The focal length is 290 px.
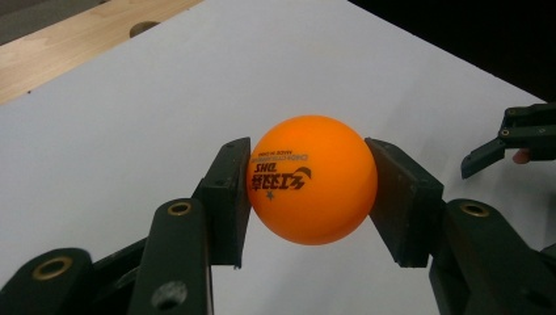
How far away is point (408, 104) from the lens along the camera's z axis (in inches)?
13.14

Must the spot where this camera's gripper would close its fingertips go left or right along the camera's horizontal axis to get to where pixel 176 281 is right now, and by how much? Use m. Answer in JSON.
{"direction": "left", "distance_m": 0.028}

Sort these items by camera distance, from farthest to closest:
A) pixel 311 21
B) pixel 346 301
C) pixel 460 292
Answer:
pixel 311 21, pixel 346 301, pixel 460 292

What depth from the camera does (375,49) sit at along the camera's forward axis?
380 millimetres

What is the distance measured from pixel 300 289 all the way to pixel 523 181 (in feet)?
0.885

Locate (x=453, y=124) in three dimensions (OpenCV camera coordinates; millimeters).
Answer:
(203, -39, 328)

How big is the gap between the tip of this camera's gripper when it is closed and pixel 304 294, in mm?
138

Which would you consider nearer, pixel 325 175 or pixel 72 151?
pixel 325 175

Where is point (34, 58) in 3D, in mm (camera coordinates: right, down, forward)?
(-267, -109, 310)

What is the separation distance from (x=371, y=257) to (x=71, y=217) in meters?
0.234

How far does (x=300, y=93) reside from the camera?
314mm

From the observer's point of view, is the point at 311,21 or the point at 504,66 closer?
the point at 311,21

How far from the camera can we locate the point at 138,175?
0.773 feet

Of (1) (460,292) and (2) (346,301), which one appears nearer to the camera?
(1) (460,292)

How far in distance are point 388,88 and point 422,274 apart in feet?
0.696

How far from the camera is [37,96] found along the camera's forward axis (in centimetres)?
26.0

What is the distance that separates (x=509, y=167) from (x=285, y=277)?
0.276 m

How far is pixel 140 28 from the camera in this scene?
362 millimetres

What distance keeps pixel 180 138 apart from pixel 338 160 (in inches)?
8.18

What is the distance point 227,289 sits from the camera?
201mm

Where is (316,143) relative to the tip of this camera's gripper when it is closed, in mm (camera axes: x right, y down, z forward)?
(2, -6, -26)

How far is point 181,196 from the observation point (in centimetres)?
23.2

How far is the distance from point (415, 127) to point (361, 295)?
7.59 inches

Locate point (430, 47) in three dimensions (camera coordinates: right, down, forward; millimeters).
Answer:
(216, -155, 400)

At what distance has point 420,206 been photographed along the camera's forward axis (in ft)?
0.243

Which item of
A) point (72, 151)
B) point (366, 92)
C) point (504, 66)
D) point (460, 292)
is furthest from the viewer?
point (504, 66)

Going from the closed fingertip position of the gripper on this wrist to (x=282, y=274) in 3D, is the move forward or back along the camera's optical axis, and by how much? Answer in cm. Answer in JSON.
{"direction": "forward", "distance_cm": 10.1}
